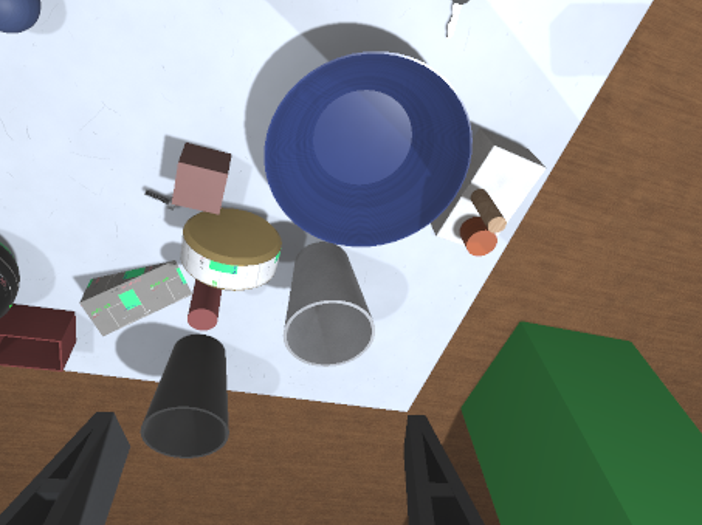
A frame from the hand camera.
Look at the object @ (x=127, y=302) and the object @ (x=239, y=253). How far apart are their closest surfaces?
47mm.
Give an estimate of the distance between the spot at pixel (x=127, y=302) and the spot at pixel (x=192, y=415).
146mm.
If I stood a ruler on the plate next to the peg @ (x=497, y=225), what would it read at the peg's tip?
48mm.
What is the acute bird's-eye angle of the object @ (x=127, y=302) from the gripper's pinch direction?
11°.
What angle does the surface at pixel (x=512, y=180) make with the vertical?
90°.
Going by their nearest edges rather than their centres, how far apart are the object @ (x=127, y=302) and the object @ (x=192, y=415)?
53mm.
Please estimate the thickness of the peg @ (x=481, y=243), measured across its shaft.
28mm.
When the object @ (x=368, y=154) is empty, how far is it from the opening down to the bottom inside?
43mm.
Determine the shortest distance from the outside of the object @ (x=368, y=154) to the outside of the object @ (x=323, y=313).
23mm.
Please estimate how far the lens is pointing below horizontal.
53°.
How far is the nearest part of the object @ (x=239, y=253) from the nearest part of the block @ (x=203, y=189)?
12mm.
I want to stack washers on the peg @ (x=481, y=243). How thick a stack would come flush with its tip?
23mm.
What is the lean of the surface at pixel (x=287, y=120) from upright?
42°.
